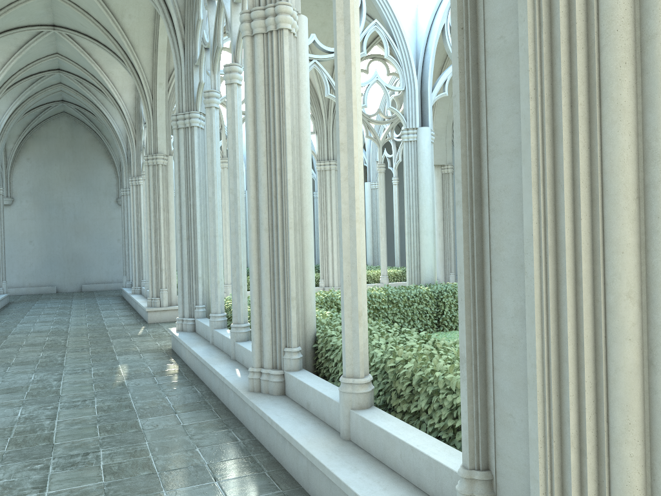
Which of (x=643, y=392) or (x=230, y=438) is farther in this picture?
(x=230, y=438)

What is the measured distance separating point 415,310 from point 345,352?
6.45 metres

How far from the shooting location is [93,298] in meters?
21.2

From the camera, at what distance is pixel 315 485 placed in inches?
156

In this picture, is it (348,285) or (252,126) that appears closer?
(348,285)

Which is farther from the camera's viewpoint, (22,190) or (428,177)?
(22,190)

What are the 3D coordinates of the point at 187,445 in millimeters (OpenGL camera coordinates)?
(-1284, -1777, -5142)

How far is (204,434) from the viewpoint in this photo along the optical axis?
5449 millimetres

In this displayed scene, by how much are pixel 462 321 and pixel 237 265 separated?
506 cm

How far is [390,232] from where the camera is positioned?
29050mm

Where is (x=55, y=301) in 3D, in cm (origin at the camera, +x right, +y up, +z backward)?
(-974, -191, -2025)

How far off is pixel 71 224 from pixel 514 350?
25629mm

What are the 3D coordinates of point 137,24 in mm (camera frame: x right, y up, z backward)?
(-4398, 5090, -13065)

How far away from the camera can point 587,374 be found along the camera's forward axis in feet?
6.59

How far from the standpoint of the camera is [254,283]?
18.3 feet

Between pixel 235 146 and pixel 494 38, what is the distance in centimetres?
519

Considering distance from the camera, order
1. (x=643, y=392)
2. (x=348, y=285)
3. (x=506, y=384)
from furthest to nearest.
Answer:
(x=348, y=285) > (x=506, y=384) > (x=643, y=392)

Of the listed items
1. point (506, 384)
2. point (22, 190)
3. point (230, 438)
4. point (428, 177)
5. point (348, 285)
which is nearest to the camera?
point (506, 384)

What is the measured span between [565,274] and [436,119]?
1569 cm

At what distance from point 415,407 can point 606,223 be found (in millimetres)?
2387

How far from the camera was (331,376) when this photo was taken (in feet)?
17.9

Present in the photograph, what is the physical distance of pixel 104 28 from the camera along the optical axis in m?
13.6

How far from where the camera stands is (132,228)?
1824 cm
